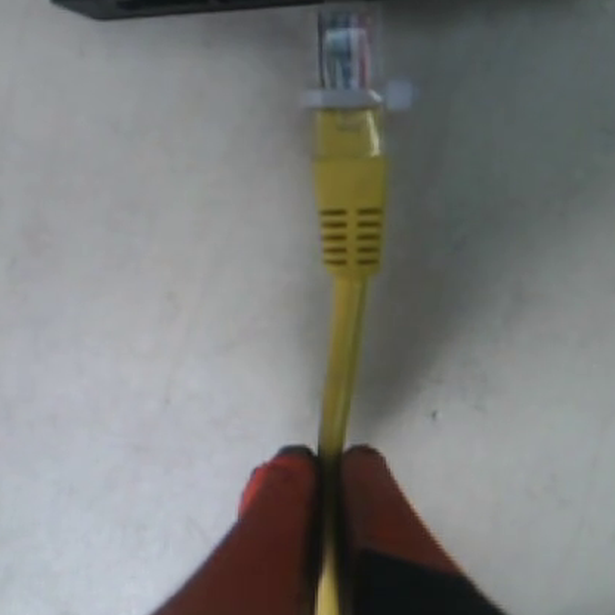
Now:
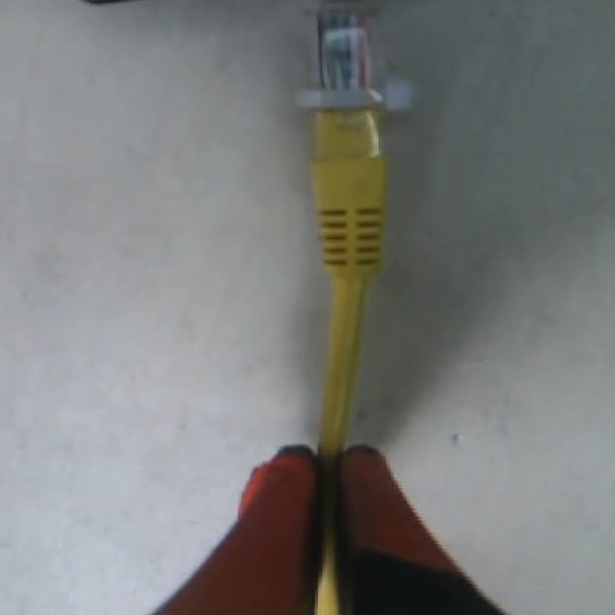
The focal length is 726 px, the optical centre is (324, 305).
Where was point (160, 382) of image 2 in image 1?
[146, 356]
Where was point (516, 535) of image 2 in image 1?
[492, 511]
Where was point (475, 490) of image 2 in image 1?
[453, 466]
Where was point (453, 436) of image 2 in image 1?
[431, 413]
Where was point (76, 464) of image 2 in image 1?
[61, 437]
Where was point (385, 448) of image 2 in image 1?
[366, 425]
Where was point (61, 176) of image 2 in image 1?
[50, 151]
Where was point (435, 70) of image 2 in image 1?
[421, 53]
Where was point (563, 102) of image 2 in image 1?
[546, 88]
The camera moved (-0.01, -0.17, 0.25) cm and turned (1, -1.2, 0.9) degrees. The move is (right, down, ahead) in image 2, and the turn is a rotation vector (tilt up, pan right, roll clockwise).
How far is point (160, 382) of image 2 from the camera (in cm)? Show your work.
Same point in image 1: (146, 356)
Lens distortion: small
Without the rotation = (146, 356) rotated by (-1, 1.2, -0.9) degrees = (163, 371)
Parallax in y = 371 − 382 = -11 px
Pixels from centre = 371 − 305 = 66 px
Depth = (focal length × move down − pixels from centre × move ahead) / parallax = (726 × (-0.17) − 66 × 0.25) / (-11) = (-123.42 − 16.5) / (-11) = -139.92 / (-11) = 12.7 cm
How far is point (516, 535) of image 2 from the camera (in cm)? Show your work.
Same point in image 1: (492, 511)
Lens distortion: small
Without the rotation = (492, 511) rotated by (-1, 1.2, -0.9) degrees = (512, 523)
Parallax in y = 523 − 535 = -12 px
Pixels from centre = 523 − 305 = 218 px
Depth = (focal length × move down − pixels from centre × move ahead) / parallax = (726 × (-0.17) − 218 × 0.25) / (-12) = (-123.42 − 54.5) / (-12) = -177.92 / (-12) = 14.8 cm
